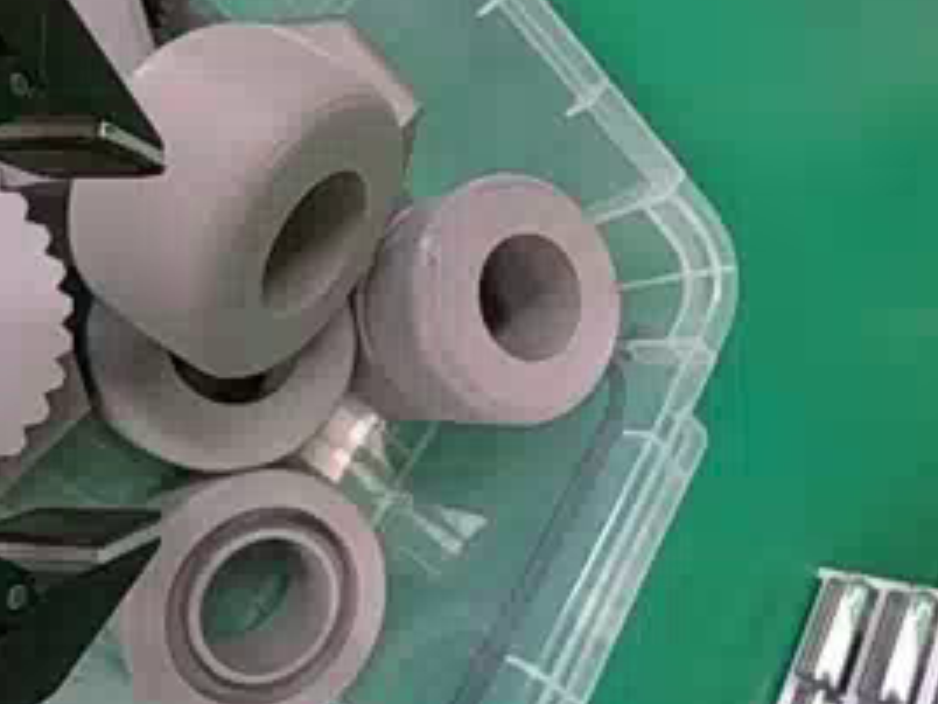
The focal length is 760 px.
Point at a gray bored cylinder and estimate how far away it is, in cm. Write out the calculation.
Pixel: (442, 327)
Opposite edges: (485, 423), (494, 178)
Size in the image = sqrt((494 - 485)**2 + (423 - 178)**2) = 245 px
Actual size ~ 9.3 cm
Distance = focal length * actual size / size in the image = 760 * 9.3 / 245 = 28.8 cm
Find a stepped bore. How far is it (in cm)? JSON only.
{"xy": [348, 607], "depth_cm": 30.1}
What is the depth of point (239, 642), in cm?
31.1
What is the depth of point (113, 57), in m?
0.216
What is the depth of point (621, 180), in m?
0.297
